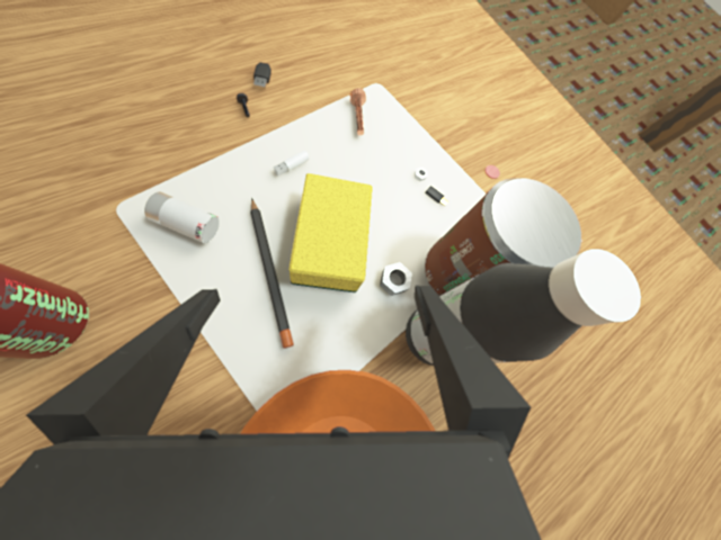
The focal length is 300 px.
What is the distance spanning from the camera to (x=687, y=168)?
185.8 cm

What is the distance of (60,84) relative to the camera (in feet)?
0.948

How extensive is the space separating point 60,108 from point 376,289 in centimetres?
34.4

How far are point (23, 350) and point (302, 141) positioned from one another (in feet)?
0.901

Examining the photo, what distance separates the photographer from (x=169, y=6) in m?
0.348

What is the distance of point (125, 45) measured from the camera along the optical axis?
12.52 inches

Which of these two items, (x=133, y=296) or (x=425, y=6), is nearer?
(x=133, y=296)

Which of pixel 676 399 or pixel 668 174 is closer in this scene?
pixel 676 399

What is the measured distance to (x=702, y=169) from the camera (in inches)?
74.09

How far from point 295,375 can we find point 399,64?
0.396 metres

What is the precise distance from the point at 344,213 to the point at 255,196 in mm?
96

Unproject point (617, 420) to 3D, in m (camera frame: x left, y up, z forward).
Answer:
(-0.245, -0.143, 0.284)

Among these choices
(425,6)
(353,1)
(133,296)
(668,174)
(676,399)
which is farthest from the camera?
(668,174)

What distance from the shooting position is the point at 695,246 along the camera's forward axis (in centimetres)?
38.1

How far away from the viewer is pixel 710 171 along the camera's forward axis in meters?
1.890

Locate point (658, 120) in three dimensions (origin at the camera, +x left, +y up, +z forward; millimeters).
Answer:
(-1764, 884, 1764)

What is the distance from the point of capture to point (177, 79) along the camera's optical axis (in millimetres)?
316
